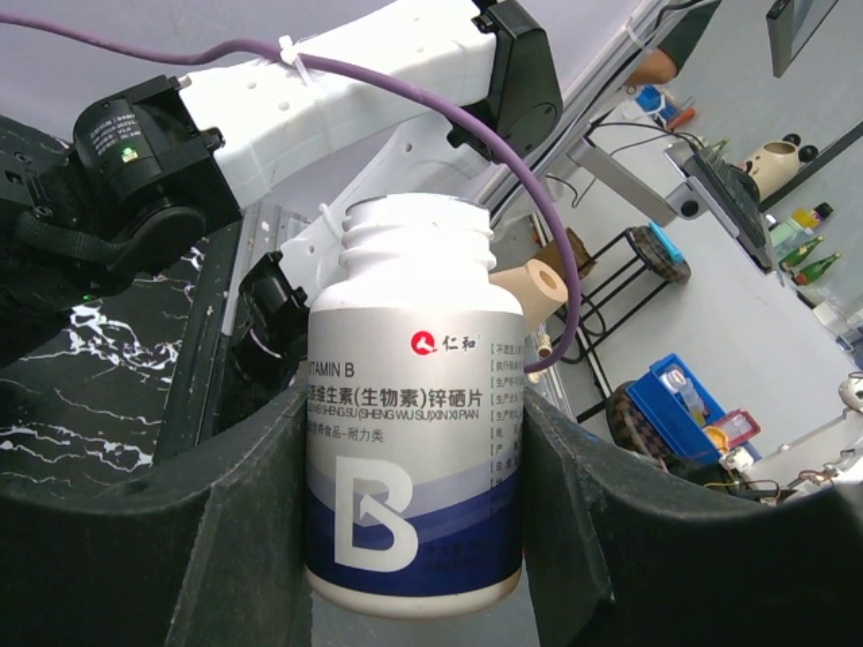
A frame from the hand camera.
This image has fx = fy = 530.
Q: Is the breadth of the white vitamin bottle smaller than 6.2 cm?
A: yes
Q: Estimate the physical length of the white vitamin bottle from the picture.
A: about 8.4 cm
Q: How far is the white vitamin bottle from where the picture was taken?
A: about 10.1 cm
